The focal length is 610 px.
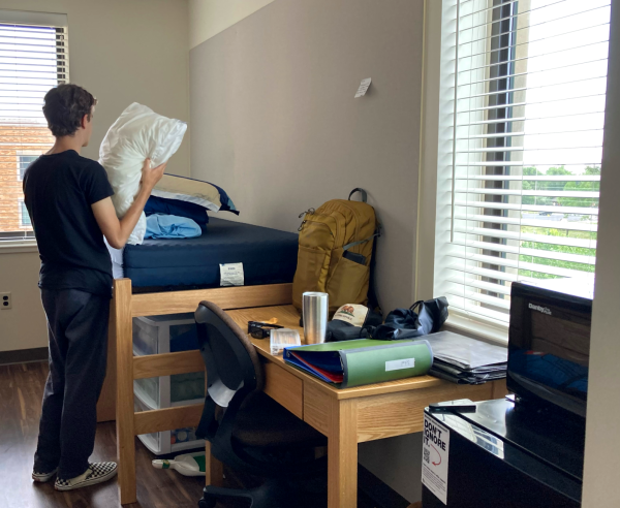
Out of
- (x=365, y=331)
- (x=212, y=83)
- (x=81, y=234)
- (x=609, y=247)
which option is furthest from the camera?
(x=212, y=83)

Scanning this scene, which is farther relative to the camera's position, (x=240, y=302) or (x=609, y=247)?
(x=240, y=302)

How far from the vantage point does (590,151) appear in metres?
1.54

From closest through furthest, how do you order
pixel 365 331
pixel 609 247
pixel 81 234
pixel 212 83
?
pixel 609 247 < pixel 365 331 < pixel 81 234 < pixel 212 83

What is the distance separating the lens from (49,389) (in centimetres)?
246

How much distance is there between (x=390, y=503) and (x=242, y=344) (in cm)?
96

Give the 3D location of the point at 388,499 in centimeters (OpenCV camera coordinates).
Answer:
(29, 93, 230)

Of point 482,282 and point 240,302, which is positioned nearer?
point 482,282

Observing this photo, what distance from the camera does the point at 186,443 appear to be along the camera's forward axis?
110 inches

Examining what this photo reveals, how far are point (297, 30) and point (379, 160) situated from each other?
93cm

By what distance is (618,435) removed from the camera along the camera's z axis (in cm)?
65

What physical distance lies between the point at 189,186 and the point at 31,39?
213 cm

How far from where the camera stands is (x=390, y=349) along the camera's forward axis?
5.09 feet

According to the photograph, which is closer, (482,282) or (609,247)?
(609,247)

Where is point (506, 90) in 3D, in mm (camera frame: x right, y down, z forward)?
(562, -468, 1737)

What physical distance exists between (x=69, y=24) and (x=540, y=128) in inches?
136

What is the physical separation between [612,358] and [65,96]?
2133 millimetres

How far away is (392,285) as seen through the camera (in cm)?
223

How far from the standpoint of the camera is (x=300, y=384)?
1.68 metres

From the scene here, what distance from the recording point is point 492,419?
1132 millimetres

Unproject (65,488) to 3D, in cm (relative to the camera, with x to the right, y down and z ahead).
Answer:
(-98, 95, 245)

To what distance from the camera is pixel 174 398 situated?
2.74 metres

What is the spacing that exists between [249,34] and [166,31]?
127cm
